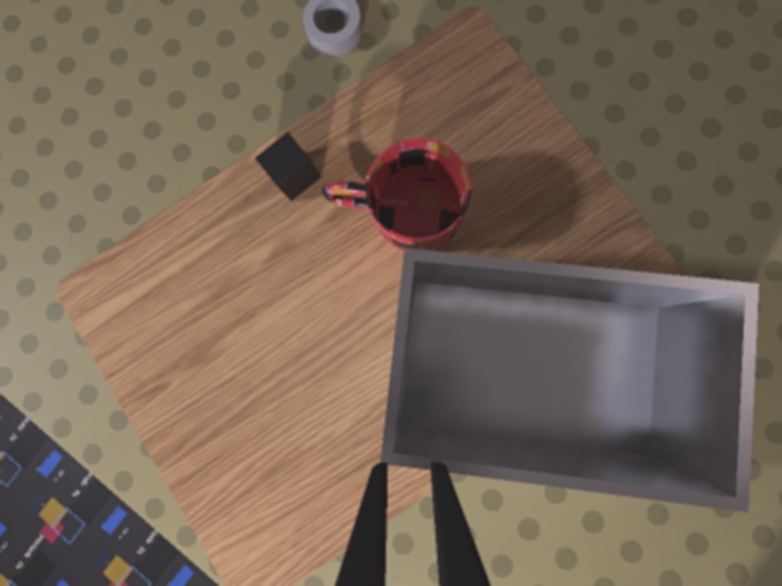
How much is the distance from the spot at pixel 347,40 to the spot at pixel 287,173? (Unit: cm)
14 cm
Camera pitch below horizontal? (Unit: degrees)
83°
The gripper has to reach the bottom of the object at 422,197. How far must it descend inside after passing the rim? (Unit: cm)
6 cm
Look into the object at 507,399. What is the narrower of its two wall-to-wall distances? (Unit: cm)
12 cm
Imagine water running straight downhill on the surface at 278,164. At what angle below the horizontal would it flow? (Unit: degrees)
0°
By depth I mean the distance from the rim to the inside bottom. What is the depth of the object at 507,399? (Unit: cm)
11 cm
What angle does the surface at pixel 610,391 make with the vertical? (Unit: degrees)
90°
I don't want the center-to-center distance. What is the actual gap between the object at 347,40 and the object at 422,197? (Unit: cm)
12 cm
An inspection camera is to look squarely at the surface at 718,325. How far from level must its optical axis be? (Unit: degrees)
0°
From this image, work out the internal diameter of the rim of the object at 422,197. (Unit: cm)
7 cm
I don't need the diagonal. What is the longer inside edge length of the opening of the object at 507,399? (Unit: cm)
20 cm
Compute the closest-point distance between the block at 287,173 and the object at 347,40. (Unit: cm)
9 cm
